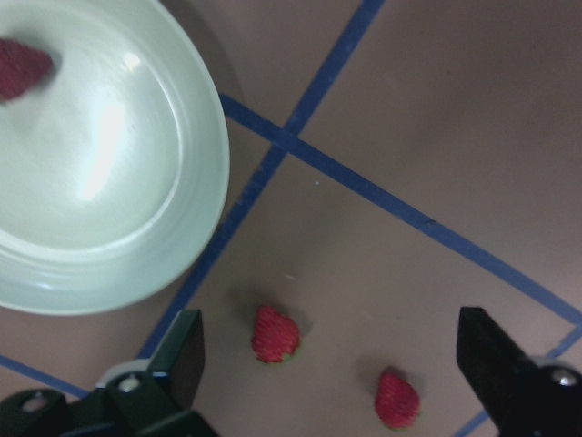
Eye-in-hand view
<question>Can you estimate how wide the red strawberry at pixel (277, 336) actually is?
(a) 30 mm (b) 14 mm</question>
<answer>(a)</answer>
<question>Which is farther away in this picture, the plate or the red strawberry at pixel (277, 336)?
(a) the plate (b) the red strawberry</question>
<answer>(b)</answer>
